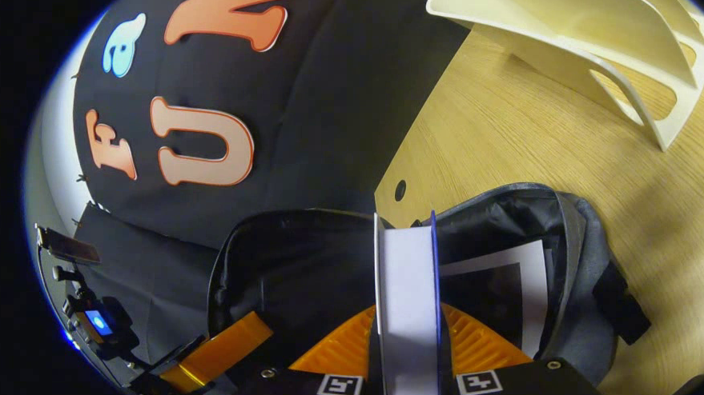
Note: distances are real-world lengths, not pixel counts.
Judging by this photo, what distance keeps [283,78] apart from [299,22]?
14.8cm

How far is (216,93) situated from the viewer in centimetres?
49.5

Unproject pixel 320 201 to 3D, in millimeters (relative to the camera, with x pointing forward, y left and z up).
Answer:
(827, 102, -16)

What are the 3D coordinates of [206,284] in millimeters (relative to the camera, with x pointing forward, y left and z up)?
(748, 527, -330)

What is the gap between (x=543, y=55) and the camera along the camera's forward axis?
13.7 cm

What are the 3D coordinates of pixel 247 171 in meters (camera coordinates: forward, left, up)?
(0.685, 0.301, 0.083)

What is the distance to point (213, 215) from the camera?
0.795 metres

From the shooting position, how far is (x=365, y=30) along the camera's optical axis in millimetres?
433

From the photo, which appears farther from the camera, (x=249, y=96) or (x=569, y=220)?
(x=249, y=96)

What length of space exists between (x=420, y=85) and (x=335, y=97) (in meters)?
0.211

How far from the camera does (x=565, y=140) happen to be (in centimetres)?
20.6

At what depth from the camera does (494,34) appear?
169mm

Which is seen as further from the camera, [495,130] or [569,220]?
[495,130]

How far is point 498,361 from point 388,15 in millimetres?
608

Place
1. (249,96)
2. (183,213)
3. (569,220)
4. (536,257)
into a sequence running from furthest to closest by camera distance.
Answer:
1. (183,213)
2. (249,96)
3. (536,257)
4. (569,220)

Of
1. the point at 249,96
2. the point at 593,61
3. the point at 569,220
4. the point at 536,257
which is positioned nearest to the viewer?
the point at 593,61

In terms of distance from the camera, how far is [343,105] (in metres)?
0.576

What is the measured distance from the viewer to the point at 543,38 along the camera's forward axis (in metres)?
0.095

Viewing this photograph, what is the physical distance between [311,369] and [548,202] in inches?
8.85

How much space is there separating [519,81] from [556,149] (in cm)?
15.3

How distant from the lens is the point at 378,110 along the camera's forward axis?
602 mm

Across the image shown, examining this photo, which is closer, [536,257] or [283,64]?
[536,257]

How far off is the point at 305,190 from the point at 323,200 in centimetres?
7.8
